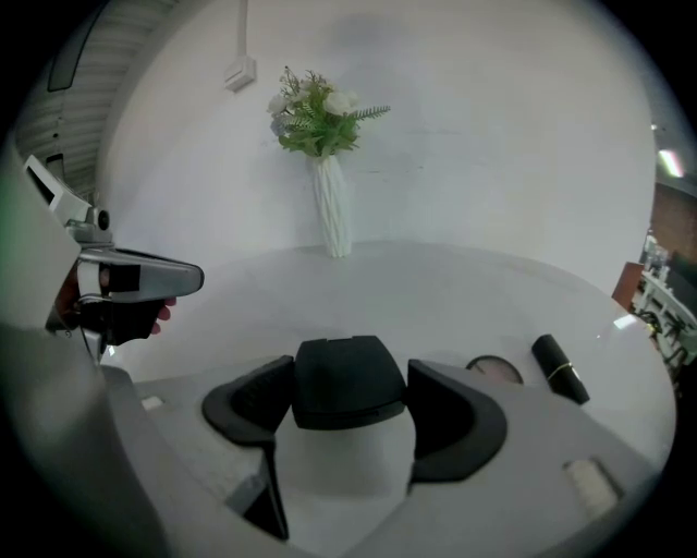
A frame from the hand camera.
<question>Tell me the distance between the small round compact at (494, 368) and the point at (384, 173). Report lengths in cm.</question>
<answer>41.0 centimeters</answer>
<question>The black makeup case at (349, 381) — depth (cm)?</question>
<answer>9.8 centimeters</answer>
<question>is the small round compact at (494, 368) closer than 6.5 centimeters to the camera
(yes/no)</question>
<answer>No</answer>
